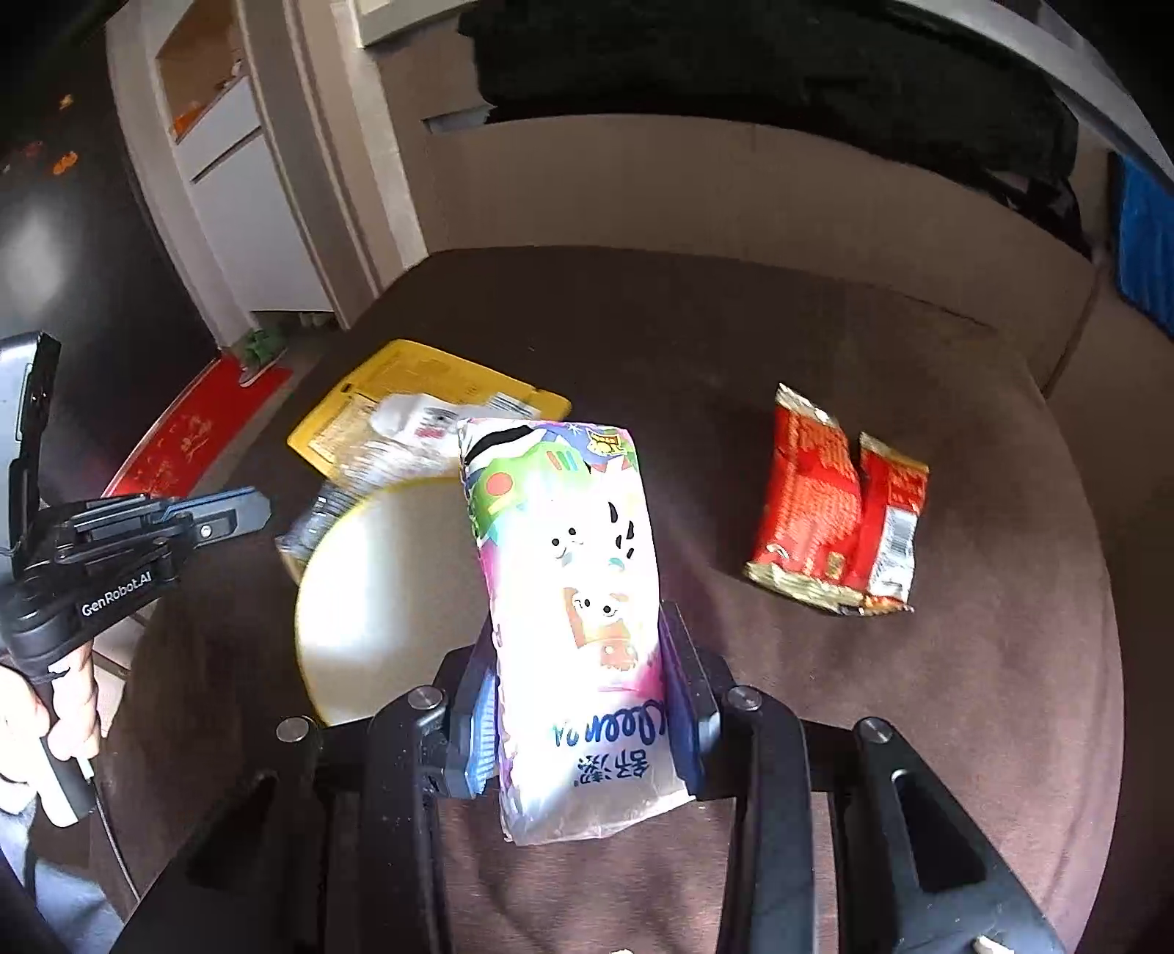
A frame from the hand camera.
Input: Check which of the white tissue pack and the brown ottoman is farther from the camera.
Output: the brown ottoman
Input: To grasp the white tissue pack, what opening width is needed? Roughly is fine.
Output: 4cm
Input: What distance separates the red torn snack wrapper from the camera? Roughly is fine.
Output: 15cm
